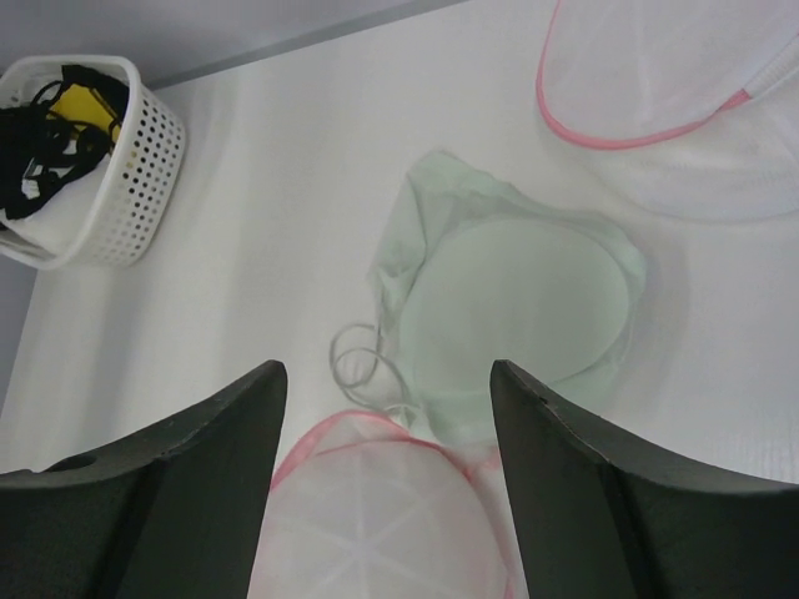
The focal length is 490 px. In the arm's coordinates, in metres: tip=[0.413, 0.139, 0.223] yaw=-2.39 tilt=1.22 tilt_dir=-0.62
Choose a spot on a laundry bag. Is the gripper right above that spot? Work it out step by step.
Laundry bag: at (669, 96)
Spot straight below the gripper: (537, 414)
Gap right in the picture ≈ 0.096 m
Gap up in the picture ≈ 0.138 m
Picture right, in the arm's axes = (cos(yaw), sin(yaw)) = (cos(-2.39), sin(-2.39)) = (-0.731, -0.683)
Picture up, in the arm's axes = (-sin(yaw), cos(yaw)) = (0.683, -0.731)
Move = gap right × picture right + gap up × picture up = 0.096 × (-0.731, -0.683) + 0.138 × (0.683, -0.731) = (0.024, -0.166) m
Goal = tip + move = (0.413, 0.139) + (0.024, -0.166) = (0.437, -0.027) m
Length of the move = √(0.024² + (-0.166)²) = 0.168 m
Lined up (within 0.02 m)? 0.168 ≥ 0.02, so no
